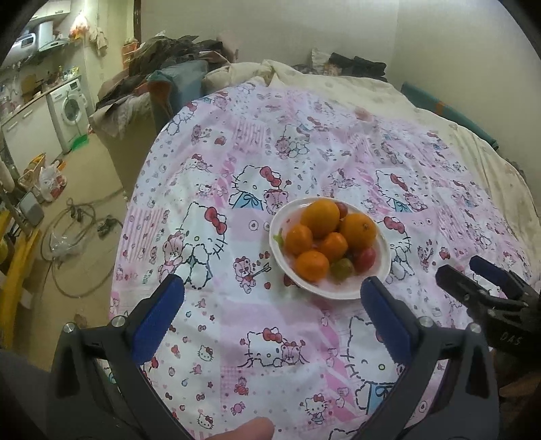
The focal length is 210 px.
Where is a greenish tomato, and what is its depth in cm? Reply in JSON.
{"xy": [342, 268], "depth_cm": 27.6}
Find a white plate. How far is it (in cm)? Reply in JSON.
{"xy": [384, 267], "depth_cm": 27.6}
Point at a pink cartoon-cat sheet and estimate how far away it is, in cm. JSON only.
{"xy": [257, 158], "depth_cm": 45.3}
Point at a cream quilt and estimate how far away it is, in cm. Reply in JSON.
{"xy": [338, 80], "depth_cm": 110.8}
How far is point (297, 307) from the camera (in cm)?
24.8
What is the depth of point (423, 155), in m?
0.570
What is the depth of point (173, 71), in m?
0.366
